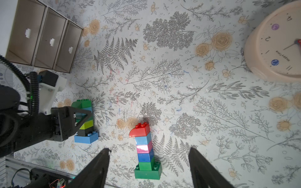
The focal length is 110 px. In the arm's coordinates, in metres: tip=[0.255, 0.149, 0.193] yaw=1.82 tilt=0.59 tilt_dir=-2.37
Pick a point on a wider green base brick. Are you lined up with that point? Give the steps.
Wider green base brick: at (147, 173)
Where the gripper would land: (172, 118)
Error right in the image ≈ -0.054 m
Error up in the image ≈ -0.122 m
Image right, in the arm's axes = (cos(yaw), sin(yaw)) = (cos(1.82), sin(1.82)) = (-0.247, 0.969)
Image up, in the arm's axes = (-sin(yaw), cos(yaw)) = (-0.969, -0.247)
Move = error right * image right + error up * image up = -0.054 * (-0.247, 0.969) + (-0.122) * (-0.969, -0.247) = (0.132, -0.022) m
New position = tip + move = (0.255, 0.149) + (0.132, -0.022) = (0.387, 0.127) m
Length of the move = sqrt(0.132^2 + (-0.022)^2) = 0.134 m
Lined up (within 0.02 m)? 0.134 >= 0.02, so no
